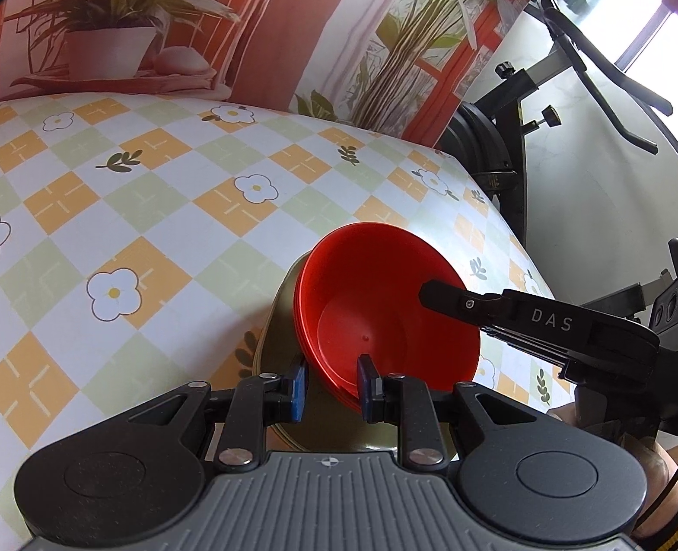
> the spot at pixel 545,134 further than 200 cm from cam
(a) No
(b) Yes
(a) No
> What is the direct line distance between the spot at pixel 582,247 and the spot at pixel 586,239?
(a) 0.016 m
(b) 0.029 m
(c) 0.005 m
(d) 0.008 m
(b) 0.029 m
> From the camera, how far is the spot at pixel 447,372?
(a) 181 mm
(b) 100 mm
(a) 181 mm
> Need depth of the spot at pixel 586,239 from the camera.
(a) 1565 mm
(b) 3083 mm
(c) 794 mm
(c) 794 mm
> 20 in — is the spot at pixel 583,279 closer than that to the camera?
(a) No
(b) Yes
(a) No
